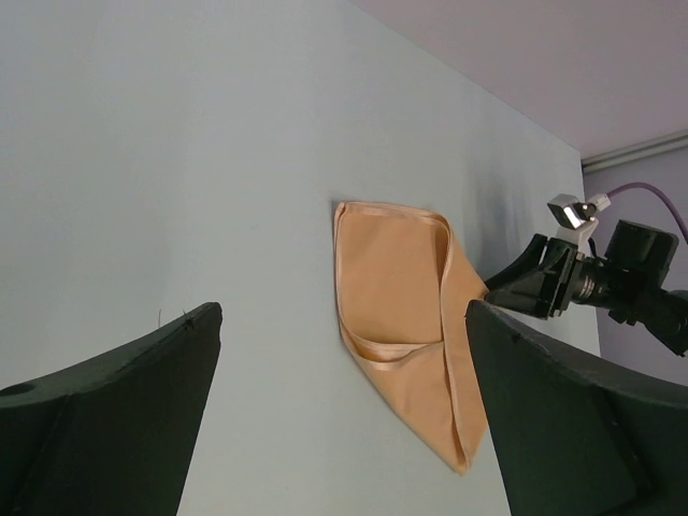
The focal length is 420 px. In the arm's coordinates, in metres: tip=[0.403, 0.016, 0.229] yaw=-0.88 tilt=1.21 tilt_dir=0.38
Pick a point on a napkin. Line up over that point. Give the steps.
Napkin: pixel (403, 290)
Spot straight below the gripper: (170, 333)
Gap right in the picture ≈ 0.242 m
Gap up in the picture ≈ 0.053 m
Picture right, in the arm's axes = (cos(yaw), sin(yaw)) = (cos(-0.88), sin(-0.88)) = (0.637, -0.771)
Picture up, in the arm's axes = (-sin(yaw), cos(yaw)) = (0.771, 0.637)
Move = gap right × picture right + gap up × picture up = 0.242 × (0.637, -0.771) + 0.053 × (0.771, 0.637) = (0.195, -0.153) m
Goal = tip + move = (0.403, 0.016) + (0.195, -0.153) = (0.598, -0.137) m
Length of the move = √(0.195² + (-0.153)²) = 0.248 m
Lined up to begin with (within 0.02 m)? 0.248 ≥ 0.02, so no
